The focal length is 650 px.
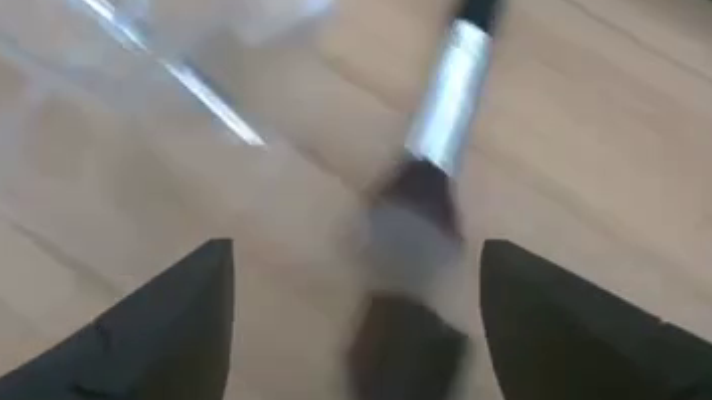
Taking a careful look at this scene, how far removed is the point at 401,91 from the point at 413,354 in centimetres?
7.2

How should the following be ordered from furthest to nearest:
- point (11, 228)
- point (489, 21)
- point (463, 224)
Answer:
point (489, 21) → point (463, 224) → point (11, 228)

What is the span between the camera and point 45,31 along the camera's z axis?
16.6cm

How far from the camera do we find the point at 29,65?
16.1 cm

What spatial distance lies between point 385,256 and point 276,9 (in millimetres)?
79

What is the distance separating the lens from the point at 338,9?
0.191m

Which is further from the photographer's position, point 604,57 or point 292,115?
point 604,57

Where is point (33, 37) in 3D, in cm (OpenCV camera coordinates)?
(-8.6, -4.3, 16.5)

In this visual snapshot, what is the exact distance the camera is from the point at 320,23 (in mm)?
187

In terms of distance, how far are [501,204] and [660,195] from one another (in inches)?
1.84

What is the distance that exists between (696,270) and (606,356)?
0.119 meters

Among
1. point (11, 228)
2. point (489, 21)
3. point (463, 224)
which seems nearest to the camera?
point (11, 228)

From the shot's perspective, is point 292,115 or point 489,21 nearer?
point 292,115

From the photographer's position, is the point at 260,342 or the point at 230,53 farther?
the point at 230,53

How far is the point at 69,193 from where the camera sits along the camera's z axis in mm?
149

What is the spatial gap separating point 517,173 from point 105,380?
138 mm

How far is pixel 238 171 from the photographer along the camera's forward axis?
161 mm

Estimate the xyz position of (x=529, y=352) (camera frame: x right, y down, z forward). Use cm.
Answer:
(2.3, 2.1, 9.3)

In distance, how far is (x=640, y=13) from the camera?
0.705 ft

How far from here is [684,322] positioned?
0.170m

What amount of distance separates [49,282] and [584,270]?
12.8cm

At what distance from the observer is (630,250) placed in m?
0.176

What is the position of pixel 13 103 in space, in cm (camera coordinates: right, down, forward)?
(-8.6, -2.4, 15.5)
